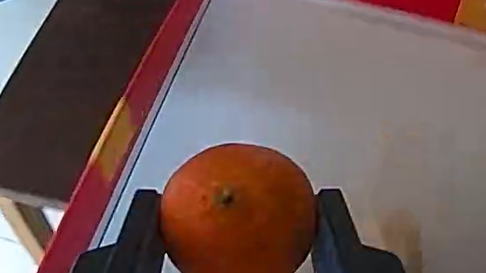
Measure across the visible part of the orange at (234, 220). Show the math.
Actual span ≈ 3.1 cm
Opposite edges: (159, 220), (315, 220)
Apparent span = 315 − 159 = 156 px
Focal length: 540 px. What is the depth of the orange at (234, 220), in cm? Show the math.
Distance = focal length × actual span / apparent span = 540 × 3.1 / 156 = 10.7 cm
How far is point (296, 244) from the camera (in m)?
0.100
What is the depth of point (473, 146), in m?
0.208
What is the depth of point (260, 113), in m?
0.215
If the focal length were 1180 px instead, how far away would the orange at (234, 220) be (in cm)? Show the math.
Distance = focal length × actual span / apparent span = 1180 × 3.1 / 156 = 23.4 cm
